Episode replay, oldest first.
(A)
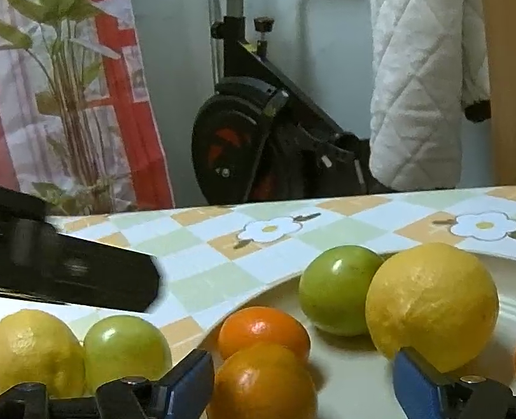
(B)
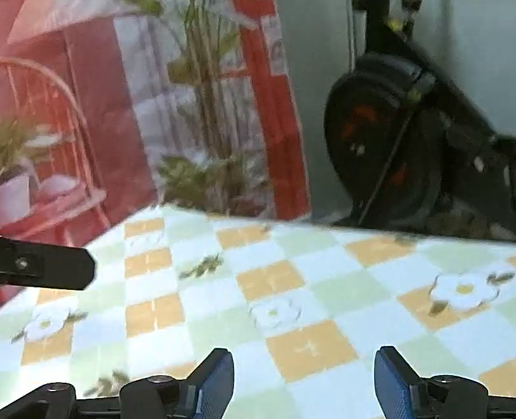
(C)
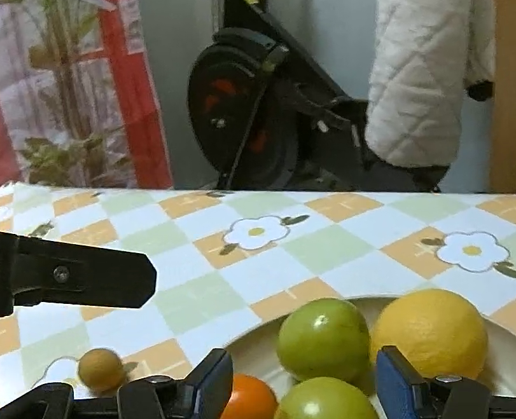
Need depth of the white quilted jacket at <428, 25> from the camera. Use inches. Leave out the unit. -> 25.2
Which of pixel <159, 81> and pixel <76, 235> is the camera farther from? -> pixel <159, 81>
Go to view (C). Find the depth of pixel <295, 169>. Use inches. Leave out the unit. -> 50.8
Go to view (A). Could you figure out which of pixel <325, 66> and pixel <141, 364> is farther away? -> pixel <325, 66>
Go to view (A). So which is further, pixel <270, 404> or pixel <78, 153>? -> pixel <78, 153>
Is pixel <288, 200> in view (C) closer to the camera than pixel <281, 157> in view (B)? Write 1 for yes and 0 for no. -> 1
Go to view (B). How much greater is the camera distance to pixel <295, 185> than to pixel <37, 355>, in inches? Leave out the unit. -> 32.0
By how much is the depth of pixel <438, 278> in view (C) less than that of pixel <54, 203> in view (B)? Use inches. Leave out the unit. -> 24.4
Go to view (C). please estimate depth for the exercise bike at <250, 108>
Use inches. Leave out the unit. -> 50.2
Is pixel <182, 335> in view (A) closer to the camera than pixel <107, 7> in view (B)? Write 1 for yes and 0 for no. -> 1
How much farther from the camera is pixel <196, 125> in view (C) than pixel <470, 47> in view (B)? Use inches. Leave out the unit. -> 11.3
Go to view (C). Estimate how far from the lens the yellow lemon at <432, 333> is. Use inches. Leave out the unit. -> 7.6
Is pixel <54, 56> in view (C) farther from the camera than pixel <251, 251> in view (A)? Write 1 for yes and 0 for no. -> 1
